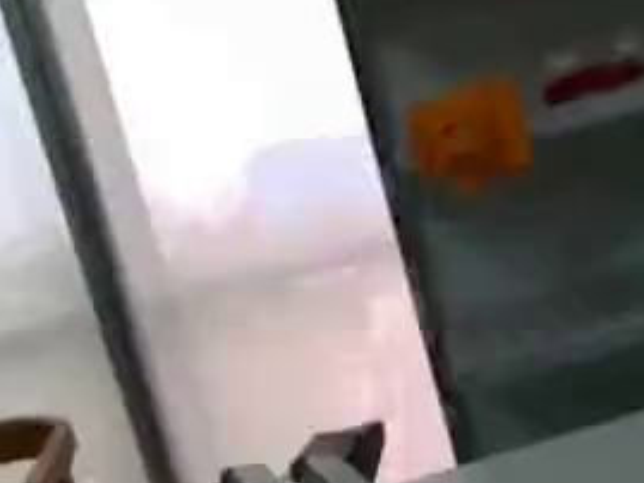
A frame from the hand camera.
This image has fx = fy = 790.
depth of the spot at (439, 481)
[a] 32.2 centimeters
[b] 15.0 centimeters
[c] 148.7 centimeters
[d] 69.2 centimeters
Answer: d
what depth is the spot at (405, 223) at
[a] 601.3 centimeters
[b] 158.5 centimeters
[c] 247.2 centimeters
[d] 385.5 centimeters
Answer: b
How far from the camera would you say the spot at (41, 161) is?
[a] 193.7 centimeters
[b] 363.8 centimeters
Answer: a
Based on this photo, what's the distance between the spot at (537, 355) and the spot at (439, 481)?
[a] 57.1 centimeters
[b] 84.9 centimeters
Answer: a
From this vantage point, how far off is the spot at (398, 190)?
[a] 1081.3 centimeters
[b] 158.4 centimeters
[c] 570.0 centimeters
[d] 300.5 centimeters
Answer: b
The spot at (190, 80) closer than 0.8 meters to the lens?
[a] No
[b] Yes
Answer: a
